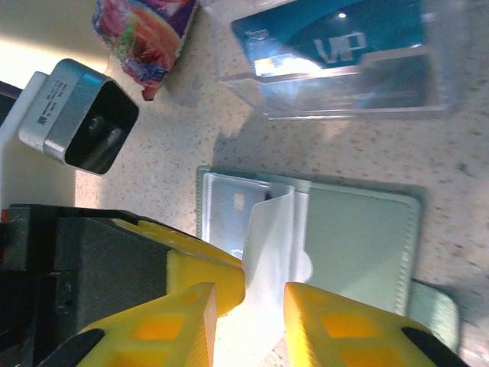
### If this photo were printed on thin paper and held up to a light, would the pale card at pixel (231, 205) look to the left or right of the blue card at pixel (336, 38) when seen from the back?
right

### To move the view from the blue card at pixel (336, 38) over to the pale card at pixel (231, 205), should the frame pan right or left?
left

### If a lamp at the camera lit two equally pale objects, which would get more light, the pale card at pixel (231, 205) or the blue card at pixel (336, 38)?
the blue card

